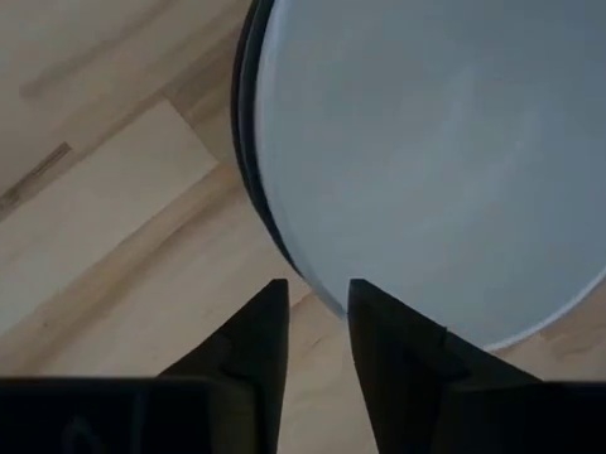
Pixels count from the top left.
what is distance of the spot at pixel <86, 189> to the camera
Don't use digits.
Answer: twenty centimetres
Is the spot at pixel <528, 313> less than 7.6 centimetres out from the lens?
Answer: nope
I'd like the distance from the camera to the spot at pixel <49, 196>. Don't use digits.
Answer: nineteen centimetres
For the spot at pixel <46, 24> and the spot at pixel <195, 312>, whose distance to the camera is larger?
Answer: the spot at pixel <195, 312>
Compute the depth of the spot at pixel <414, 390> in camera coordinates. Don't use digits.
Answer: seven centimetres
